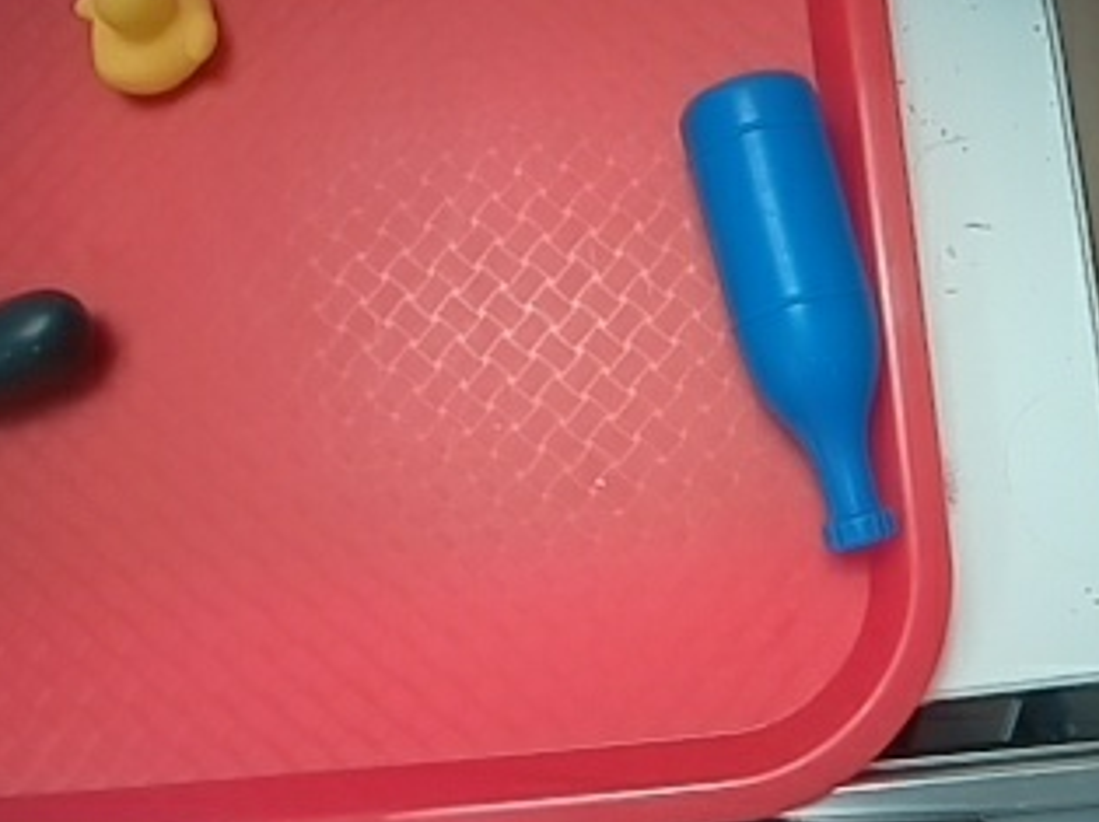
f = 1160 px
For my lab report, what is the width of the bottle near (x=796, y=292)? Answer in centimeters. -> Approximately 3.2 centimeters.
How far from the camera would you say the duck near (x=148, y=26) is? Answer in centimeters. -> Approximately 27.9 centimeters.
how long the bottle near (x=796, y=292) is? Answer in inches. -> Approximately 4.4 inches.
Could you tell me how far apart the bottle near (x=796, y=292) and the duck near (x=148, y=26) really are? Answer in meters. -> Approximately 0.173 meters.
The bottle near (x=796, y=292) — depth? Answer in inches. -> Approximately 10.3 inches.
